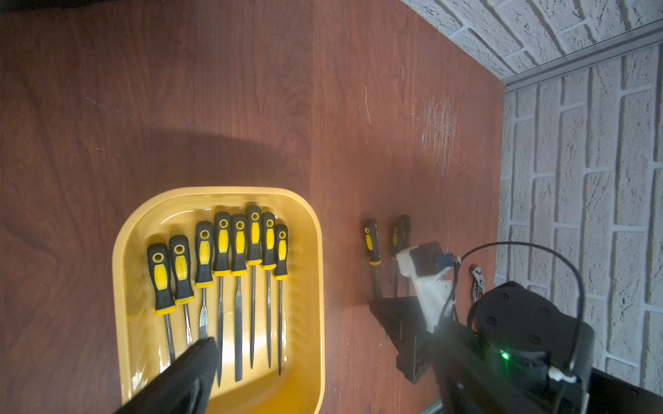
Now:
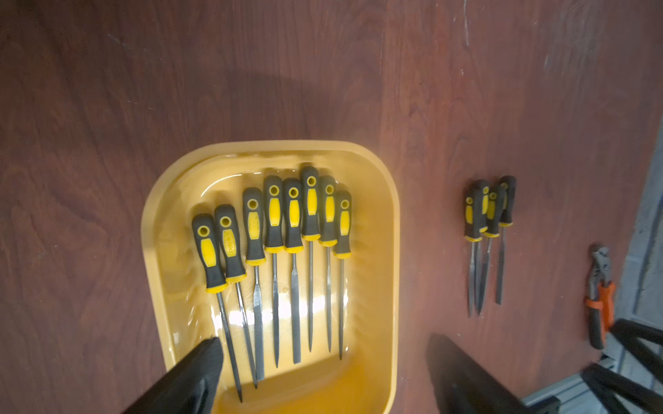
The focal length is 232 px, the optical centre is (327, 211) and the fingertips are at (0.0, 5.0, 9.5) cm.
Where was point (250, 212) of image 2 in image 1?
[202, 241]
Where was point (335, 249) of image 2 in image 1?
[274, 272]
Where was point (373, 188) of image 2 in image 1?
[304, 222]
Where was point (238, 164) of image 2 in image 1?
[193, 202]
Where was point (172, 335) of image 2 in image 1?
[129, 354]
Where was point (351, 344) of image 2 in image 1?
[289, 358]
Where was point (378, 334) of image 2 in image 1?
[312, 346]
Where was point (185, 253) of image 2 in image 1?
[139, 277]
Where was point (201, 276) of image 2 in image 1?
[151, 299]
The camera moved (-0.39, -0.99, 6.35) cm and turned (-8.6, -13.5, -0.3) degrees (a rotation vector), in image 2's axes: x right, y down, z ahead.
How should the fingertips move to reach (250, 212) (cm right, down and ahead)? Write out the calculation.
Match in image 1: (202, 241)
Lens distortion: small
Corrected for the turn = (202, 241) rotated by (8.6, 13.5, 0.3) degrees = (266, 204)
Disparity in x = 266 - 250 = 16 px
Pixels from centre = 266 - 327 = -61 px
Depth = (focal length * move right - pixels from centre * move ahead) / disparity = (232 * (-0.39) - (-61) * 6.35) / 16 = (-90.48 - (-387.35)) / 16 = 296.87 / 16 = 18.6 cm
Right of the camera = (x - centre x) * depth / focal length = (250 - 327) * 18.6 / 232 = -6.2 cm
Down from the camera = (y - centre y) * depth / focal length = (212 - 211) * 18.6 / 232 = 0.1 cm
Offset = (right, down, depth) - fingertips = (-6.2, 0.1, 18.6) - (0.0, 5.0, 9.5) = (-6.2, -4.9, 9.1) cm
Is that point where the fingertips would close? no
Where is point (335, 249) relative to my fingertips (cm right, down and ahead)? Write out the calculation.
Match in image 1: (274, 272)
Lens distortion: small, but non-square pixels can throw off triangulation
Depth by eye: about 22.6 cm
Right of the camera: about 0.8 cm
Down from the camera: about 3.5 cm
Offset = (right, down, depth) - fingertips = (0.8, 3.5, 22.6) - (0.0, 5.0, 9.5) = (0.8, -1.5, 13.1) cm
Is that point where the fingertips would close? no
